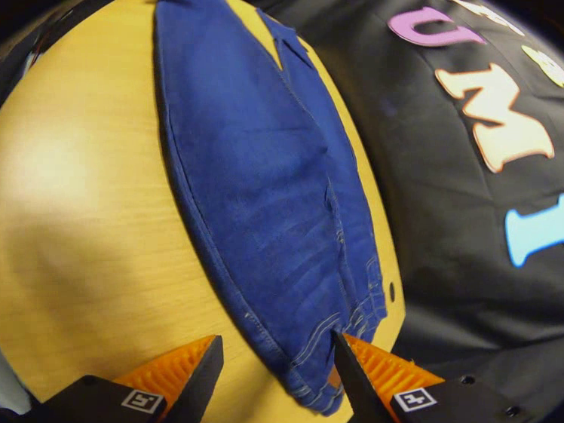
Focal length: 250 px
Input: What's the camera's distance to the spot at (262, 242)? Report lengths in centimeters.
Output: 19
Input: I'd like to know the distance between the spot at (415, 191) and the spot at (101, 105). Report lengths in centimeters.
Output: 68
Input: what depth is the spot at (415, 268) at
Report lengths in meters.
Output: 0.61
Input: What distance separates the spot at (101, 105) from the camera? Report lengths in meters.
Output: 0.11
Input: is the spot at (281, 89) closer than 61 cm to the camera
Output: yes
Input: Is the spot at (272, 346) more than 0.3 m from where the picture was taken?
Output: no
